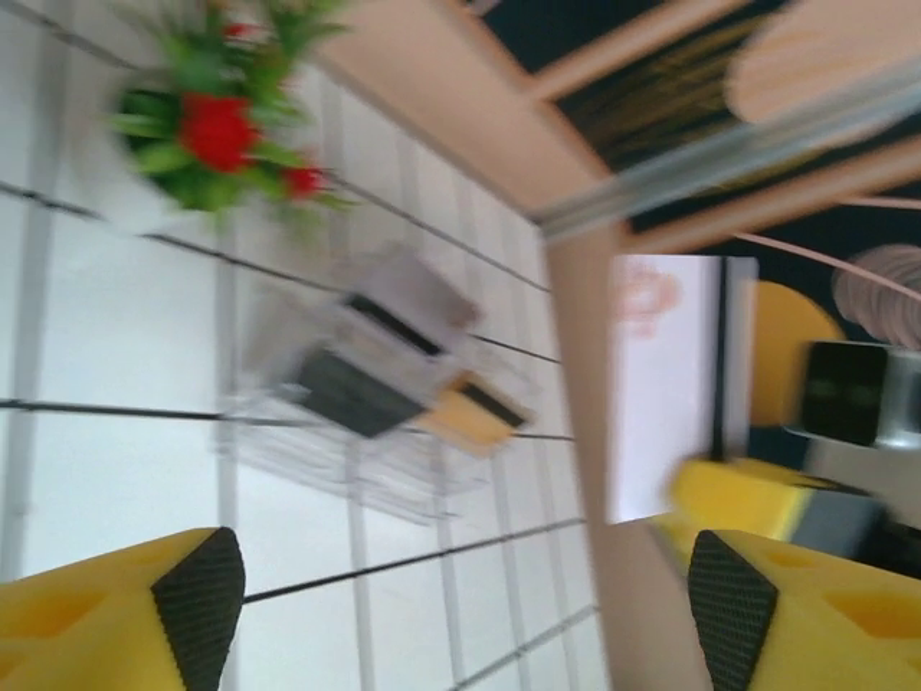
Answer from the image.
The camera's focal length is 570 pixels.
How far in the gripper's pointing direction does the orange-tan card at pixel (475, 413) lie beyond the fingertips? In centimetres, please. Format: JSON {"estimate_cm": 27.4}
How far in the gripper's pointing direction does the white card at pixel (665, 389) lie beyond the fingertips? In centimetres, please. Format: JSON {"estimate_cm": 9.1}
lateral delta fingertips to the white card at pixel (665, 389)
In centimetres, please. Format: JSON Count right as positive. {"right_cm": 6.6}
